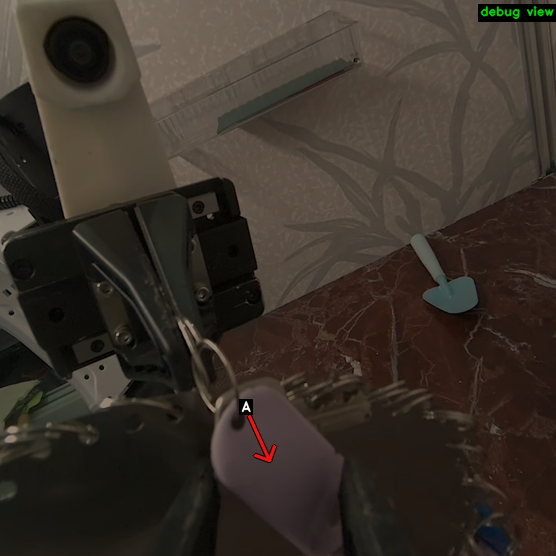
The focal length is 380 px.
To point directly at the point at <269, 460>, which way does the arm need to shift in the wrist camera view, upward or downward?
Needs to go up.
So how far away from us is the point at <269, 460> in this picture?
The depth is 8.4 centimeters.
